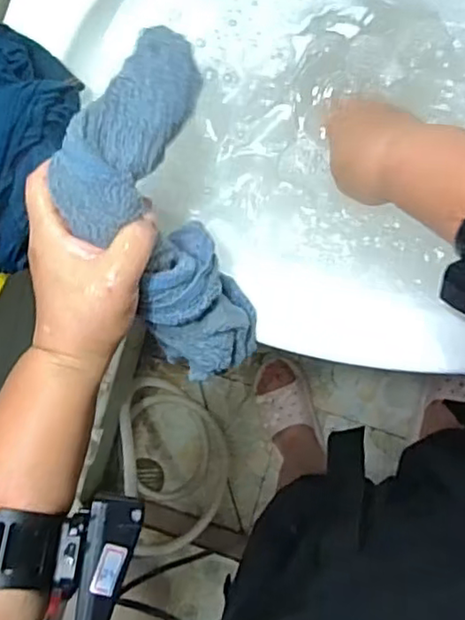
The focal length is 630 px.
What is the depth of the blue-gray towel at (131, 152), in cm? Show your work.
Opposite edges: (141, 29), (220, 373)
Actual size ≈ 21.8 cm
Size in pixels = √((220 − 141)² + (373 − 29)²) = 353 px
Depth = focal length × actual size ÷ size in pixels = 630 × 21.8 ÷ 353 = 38.9 cm
